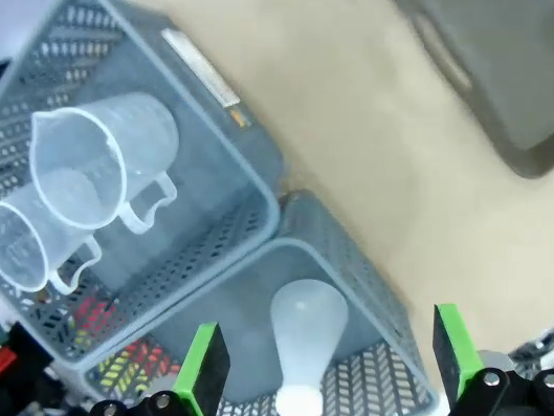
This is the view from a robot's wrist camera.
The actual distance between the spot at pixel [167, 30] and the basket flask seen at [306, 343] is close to 294 millimetres.
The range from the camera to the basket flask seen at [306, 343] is 326 millimetres.
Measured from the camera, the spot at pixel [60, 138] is 280 millimetres away.
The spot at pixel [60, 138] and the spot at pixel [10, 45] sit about 1536 millimetres from each other.
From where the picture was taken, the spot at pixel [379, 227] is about 369 millimetres away.
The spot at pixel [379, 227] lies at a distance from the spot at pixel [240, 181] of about 144 millimetres.
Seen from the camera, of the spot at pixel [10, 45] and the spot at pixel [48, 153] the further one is the spot at pixel [10, 45].
